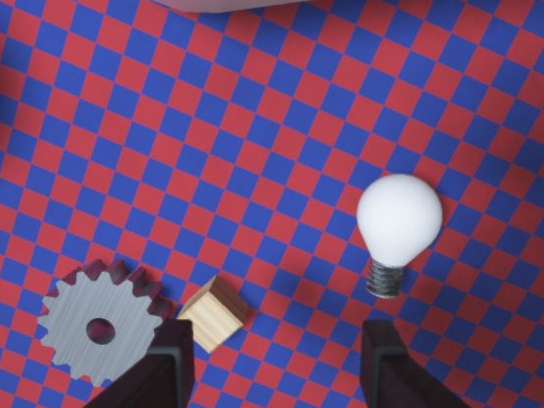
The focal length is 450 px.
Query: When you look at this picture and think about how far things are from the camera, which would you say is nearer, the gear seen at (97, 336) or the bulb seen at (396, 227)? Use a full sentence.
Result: Comparing the gear seen at (97, 336) with the bulb seen at (396, 227), the nearer to the camera is the bulb.
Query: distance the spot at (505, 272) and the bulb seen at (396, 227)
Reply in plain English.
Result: Straight-line distance, the spot at (505, 272) to the bulb seen at (396, 227): 2.7 inches.
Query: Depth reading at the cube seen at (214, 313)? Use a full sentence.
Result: Along the camera's viewing axis, the cube seen at (214, 313) is 7.2 inches out.
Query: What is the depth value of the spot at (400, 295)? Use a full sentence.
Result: The spot at (400, 295) has a depth from the camera of 7.8 inches.
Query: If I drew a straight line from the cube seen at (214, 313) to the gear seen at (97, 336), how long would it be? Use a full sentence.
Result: The distance from the cube seen at (214, 313) to the gear seen at (97, 336) is 2.3 inches.
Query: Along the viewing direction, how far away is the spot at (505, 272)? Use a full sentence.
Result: The distance from the camera to the spot at (505, 272) comes out to 7.5 inches.
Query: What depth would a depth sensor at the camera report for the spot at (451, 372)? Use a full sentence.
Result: The spot at (451, 372) sits 8.0 inches from the camera.
